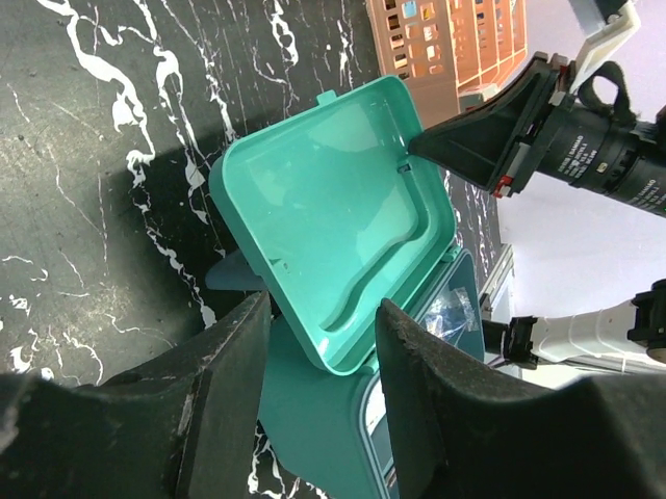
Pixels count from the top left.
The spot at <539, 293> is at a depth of 1004 millimetres.
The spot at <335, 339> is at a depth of 273 millimetres.
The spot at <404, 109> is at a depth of 351 millimetres.
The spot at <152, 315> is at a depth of 278 millimetres.
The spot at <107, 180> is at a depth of 249 millimetres.
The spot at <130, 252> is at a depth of 263 millimetres.
